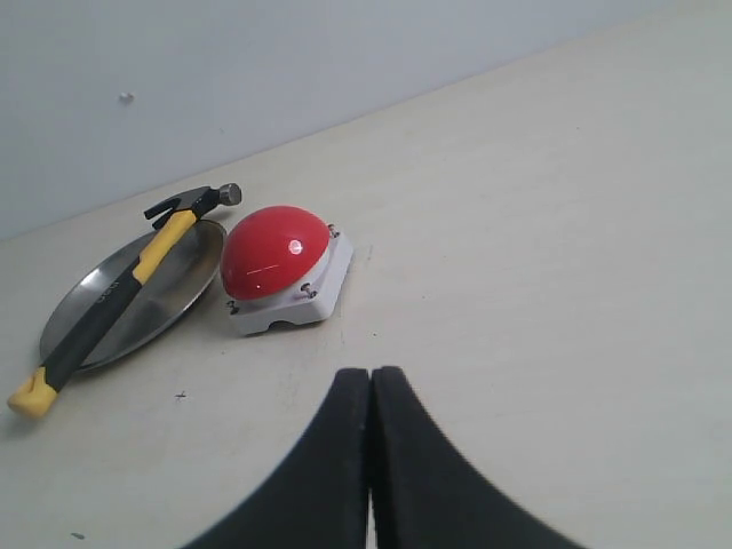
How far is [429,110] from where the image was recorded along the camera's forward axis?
0.633 m

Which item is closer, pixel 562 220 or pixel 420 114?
pixel 562 220

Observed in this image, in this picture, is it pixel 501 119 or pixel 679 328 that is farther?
pixel 501 119

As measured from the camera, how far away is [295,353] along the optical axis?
0.410 meters

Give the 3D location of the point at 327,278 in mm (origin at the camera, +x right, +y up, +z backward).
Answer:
(-28, -19, -419)

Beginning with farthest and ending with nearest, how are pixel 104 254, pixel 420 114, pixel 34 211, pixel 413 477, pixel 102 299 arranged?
pixel 34 211 → pixel 104 254 → pixel 420 114 → pixel 102 299 → pixel 413 477

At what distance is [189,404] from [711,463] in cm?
32.8

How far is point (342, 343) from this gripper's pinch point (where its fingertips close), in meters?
0.278

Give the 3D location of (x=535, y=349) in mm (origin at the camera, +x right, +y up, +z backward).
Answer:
(98, -55, -323)

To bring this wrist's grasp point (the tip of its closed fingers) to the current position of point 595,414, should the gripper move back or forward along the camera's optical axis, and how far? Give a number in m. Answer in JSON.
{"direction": "forward", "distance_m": 0.159}

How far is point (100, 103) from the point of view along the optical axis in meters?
0.743

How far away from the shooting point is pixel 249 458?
1.157 feet

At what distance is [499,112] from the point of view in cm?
55.9

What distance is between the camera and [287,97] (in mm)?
703

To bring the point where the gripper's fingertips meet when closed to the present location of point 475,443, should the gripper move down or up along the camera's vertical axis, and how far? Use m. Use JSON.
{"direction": "down", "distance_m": 0.065}

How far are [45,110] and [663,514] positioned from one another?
81.8cm

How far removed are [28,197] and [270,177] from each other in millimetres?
442

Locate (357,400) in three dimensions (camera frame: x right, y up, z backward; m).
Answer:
(-0.001, -0.026, -0.099)

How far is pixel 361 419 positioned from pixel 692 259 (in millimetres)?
300

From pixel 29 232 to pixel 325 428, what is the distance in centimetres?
98.0

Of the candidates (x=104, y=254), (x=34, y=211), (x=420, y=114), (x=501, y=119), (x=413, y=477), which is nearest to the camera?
(x=413, y=477)

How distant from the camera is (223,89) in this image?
70.7 cm

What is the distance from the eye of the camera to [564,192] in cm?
42.1

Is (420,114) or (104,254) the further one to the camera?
(104,254)

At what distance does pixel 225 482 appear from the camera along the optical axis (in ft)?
1.139

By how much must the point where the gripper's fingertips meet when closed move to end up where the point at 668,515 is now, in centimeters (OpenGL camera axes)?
(12.3, -7.4, -11.3)

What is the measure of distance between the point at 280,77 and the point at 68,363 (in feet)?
1.315
